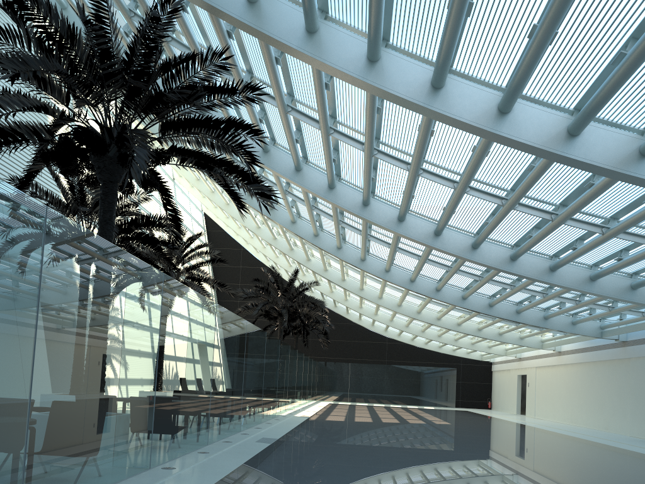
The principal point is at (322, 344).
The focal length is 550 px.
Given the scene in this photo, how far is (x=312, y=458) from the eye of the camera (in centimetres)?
948

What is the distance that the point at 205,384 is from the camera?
9.81m

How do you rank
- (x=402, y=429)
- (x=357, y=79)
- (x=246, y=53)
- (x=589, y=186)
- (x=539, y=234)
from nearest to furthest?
(x=357, y=79) < (x=589, y=186) < (x=246, y=53) < (x=539, y=234) < (x=402, y=429)

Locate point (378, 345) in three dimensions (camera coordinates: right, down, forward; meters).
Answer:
(3.91, 0.05, 38.08)

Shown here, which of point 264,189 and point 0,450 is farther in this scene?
point 264,189

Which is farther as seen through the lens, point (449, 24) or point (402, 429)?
point (402, 429)

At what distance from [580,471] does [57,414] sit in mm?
8468

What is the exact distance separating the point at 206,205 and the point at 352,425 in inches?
804

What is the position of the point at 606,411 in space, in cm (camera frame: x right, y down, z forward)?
(1045, 246, 2018)

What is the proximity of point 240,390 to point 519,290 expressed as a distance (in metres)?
8.59

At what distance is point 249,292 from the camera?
26.1 meters

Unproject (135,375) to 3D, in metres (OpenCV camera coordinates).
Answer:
(-2.28, 0.38, 6.68)

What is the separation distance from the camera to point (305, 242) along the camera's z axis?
2298cm

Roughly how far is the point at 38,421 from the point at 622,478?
8694 millimetres

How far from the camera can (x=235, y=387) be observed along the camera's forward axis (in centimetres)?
1221

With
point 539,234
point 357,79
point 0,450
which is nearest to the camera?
point 0,450

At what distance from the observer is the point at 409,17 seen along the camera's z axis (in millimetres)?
6900

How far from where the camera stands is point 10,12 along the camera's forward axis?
7.62 metres

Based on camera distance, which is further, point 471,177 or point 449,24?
point 471,177

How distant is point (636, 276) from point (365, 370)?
2432cm

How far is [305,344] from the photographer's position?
37108 millimetres

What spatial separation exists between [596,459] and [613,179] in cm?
608

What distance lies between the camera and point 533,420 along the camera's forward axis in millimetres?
25971
